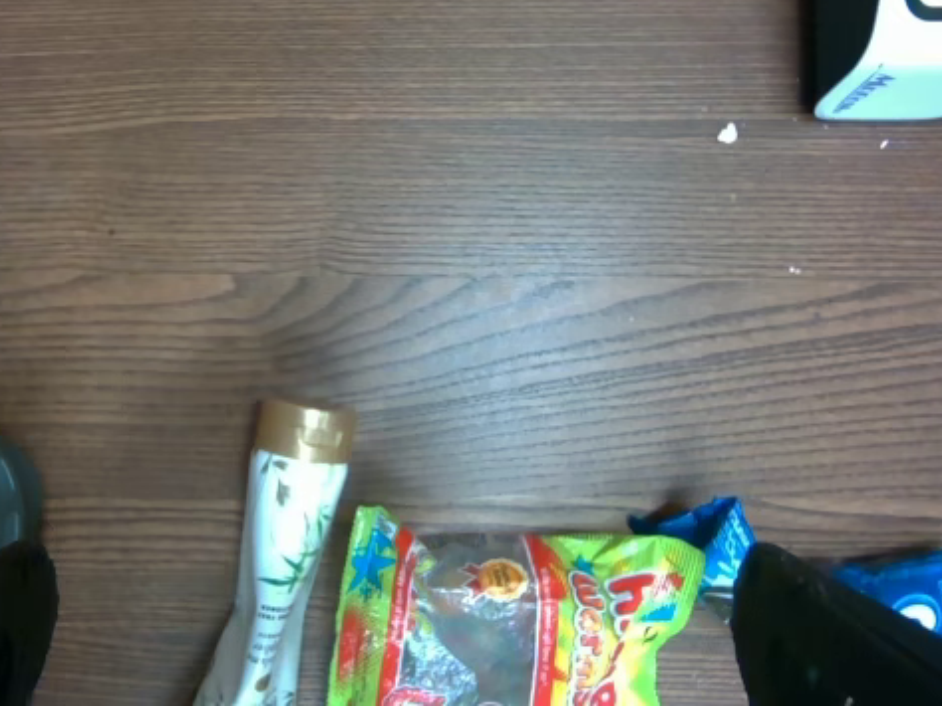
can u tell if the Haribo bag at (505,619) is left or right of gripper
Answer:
right
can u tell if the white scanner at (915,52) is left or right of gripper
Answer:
right
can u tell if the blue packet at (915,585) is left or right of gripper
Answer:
right
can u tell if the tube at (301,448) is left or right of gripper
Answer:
left
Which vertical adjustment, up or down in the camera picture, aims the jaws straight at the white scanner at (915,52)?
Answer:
up
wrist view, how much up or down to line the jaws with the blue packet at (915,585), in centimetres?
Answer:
down: 17.4
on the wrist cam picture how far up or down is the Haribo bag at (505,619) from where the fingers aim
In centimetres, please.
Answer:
down: 17.7
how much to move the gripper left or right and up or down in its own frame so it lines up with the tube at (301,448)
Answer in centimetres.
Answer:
left: 4.0, down: 10.1
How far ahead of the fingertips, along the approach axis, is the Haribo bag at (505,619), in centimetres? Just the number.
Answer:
14.8
